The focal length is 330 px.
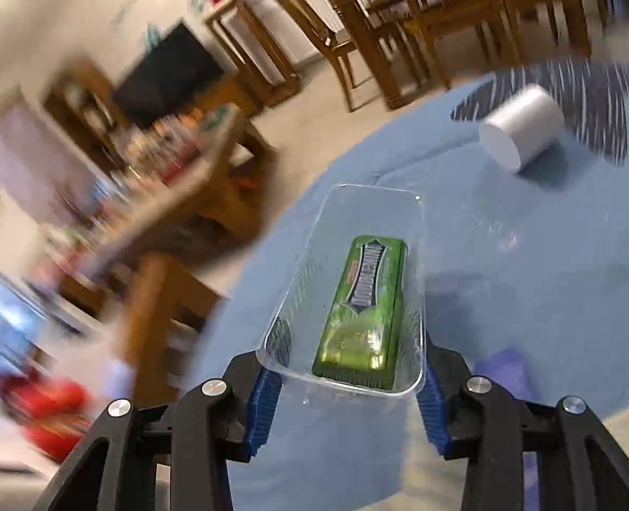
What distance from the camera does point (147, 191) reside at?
1.751m

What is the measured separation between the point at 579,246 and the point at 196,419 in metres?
0.182

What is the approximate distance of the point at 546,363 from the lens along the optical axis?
4.51 inches

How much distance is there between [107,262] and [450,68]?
246.3cm

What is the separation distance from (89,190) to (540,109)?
4.207m

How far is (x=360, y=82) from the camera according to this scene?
2.150m

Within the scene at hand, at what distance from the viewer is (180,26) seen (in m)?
2.306

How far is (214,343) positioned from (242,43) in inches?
127.01

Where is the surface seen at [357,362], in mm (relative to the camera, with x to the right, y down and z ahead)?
(12, 32, 95)

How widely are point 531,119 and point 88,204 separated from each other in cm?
408.2

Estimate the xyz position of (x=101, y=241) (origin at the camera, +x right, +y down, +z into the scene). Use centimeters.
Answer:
(-139.1, -7.6, 182.0)

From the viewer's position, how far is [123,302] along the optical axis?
7.042 ft

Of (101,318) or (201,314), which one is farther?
(101,318)

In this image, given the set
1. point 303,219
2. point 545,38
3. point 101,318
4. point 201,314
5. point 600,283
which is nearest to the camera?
point 600,283

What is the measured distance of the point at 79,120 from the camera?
2.967m

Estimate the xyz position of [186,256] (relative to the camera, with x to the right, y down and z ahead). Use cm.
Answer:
(-76.5, 0.8, 186.2)

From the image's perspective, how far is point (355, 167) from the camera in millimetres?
269

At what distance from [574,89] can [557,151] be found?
8.4cm

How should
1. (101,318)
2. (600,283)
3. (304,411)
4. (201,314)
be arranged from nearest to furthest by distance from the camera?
(600,283) < (304,411) < (201,314) < (101,318)

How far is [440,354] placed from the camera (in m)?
0.085

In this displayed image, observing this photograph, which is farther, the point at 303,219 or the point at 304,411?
the point at 303,219

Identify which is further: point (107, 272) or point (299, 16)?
point (107, 272)

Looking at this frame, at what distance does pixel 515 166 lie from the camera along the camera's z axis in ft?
0.577
